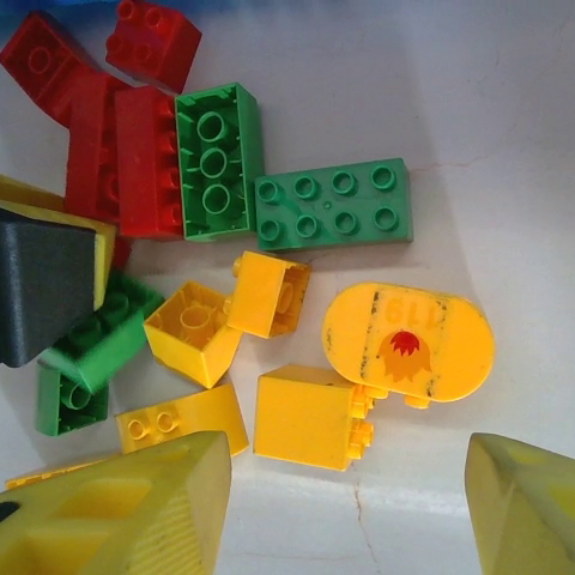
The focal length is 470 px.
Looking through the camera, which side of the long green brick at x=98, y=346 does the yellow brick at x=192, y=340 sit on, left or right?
right
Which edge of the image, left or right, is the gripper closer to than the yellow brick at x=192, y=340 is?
right
